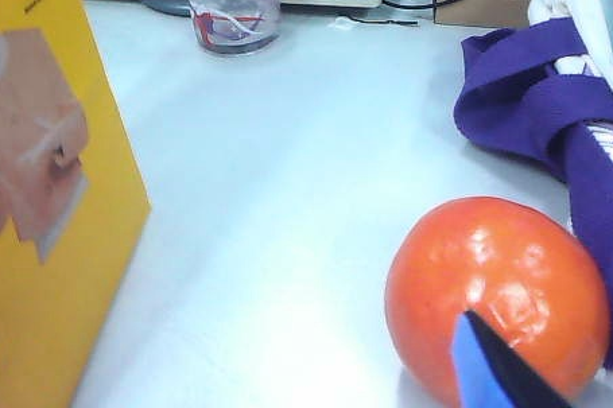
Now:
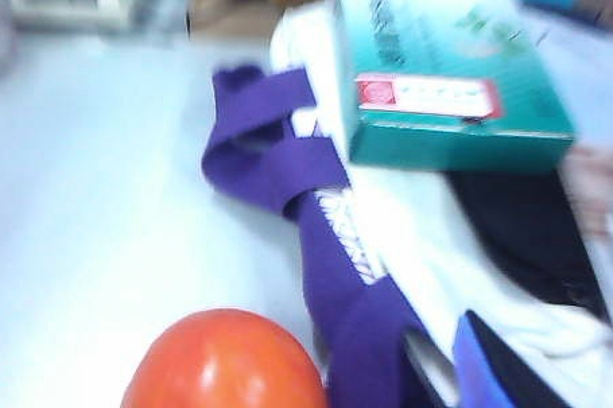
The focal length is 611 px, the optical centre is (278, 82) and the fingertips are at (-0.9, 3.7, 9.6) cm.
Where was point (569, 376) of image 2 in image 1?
out of view
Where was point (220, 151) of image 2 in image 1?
[473, 101]
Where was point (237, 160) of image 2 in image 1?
[492, 112]
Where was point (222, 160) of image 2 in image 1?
[475, 112]
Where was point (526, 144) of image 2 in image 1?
out of view
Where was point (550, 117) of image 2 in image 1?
out of view
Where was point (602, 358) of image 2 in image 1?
out of view
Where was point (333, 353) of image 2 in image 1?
[611, 270]
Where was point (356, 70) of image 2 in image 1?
out of view
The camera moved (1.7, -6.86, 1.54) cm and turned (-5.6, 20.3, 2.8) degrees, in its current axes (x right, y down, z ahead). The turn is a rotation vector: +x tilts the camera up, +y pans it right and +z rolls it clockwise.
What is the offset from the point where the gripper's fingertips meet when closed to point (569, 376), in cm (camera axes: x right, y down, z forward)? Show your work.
Same point in image 1: out of view, so can't triangulate
Depth ~ 25.0 cm
Right of the camera ~ 11.8 cm
Down from the camera ~ 11.9 cm
Offset = (right, down, depth) - fingertips = (11.8, 11.9, 25.0) - (-0.9, 3.7, 9.6) = (12.7, 8.2, 15.4) cm
If I closed now, would that point be between the fingertips? no
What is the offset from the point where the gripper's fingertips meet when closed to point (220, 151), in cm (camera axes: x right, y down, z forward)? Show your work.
Same point in image 1: (473, 101)
Lens distortion: small
Corrected for the turn = (473, 101) rotated by (5.6, -20.3, -2.8) degrees = (250, 37)
Disparity in y = 37 - 151 = -114 px
Pixels from centre = 37 - 82 = -45 px
Depth = (focal length * move down - pixels from centre * move ahead) / disparity = (611 * (-6.86) - (-45) * 1.54) / (-114) = (-4191.46 - (-69.3)) / (-114) = -4122.16 / (-114) = 36.2 cm
Right of the camera = (x - centre x) * depth / focal length = (220 - 278) * 36.2 / 611 = -3.4 cm
Down from the camera = (y - centre y) * depth / focal length = (151 - 82) * 36.2 / 611 = 4.1 cm
Offset = (right, down, depth) - fingertips = (-3.4, 4.1, 36.2) - (-0.9, 3.7, 9.6) = (-2.5, 0.4, 26.6) cm
If I closed now, would that point be between the fingertips? no
